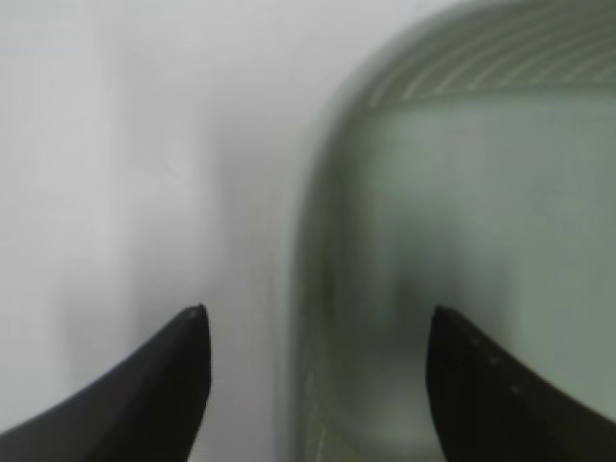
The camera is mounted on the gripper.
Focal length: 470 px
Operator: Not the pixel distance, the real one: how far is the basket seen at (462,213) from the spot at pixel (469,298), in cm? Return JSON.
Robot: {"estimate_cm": 3.1}
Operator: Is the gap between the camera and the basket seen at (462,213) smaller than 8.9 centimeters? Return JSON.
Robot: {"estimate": false}
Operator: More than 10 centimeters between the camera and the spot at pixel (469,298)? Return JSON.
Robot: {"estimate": true}
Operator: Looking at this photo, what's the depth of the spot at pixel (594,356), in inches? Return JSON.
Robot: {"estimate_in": 6.7}
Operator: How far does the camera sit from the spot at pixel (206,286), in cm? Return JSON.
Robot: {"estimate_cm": 15.7}
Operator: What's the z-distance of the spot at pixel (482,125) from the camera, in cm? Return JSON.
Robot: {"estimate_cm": 14.1}
